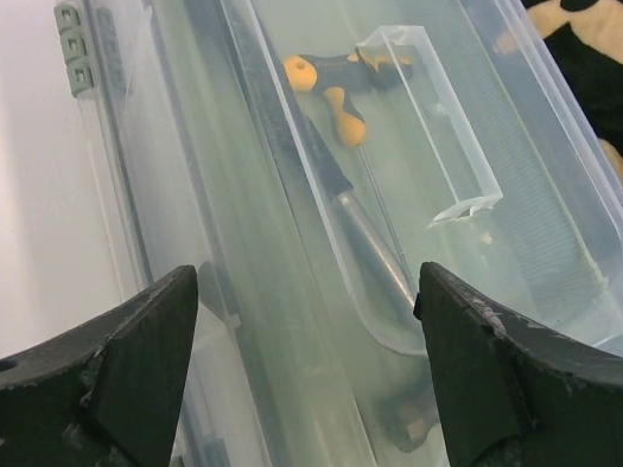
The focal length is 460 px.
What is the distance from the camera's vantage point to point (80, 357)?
7.8cm

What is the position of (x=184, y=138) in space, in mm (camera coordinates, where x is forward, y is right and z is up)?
(163, -45, 34)

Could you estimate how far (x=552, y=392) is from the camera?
6.7 centimetres

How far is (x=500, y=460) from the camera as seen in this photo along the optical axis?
3.44 inches

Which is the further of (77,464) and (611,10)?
(611,10)

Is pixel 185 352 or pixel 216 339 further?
pixel 216 339

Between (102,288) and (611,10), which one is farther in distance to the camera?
(611,10)

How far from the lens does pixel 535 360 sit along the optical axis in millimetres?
75

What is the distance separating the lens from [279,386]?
14.8 centimetres

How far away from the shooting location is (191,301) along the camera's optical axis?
138 millimetres

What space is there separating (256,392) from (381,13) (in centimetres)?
21.5

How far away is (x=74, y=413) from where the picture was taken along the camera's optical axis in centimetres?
7.2

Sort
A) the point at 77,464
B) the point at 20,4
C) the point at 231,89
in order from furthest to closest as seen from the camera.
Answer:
the point at 20,4
the point at 231,89
the point at 77,464

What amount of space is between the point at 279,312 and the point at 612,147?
1.404 ft

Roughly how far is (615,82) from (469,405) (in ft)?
1.471

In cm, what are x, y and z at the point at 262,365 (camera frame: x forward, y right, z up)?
(14.8, -1.5, -4.2)

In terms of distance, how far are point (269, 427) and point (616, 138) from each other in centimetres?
44.8

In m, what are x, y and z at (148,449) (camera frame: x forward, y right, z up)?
(0.103, -0.036, -0.048)

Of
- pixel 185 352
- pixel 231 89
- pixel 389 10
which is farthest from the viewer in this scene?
pixel 389 10

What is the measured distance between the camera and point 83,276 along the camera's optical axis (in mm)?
303

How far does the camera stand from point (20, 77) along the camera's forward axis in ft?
1.086

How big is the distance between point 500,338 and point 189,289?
8.5 cm
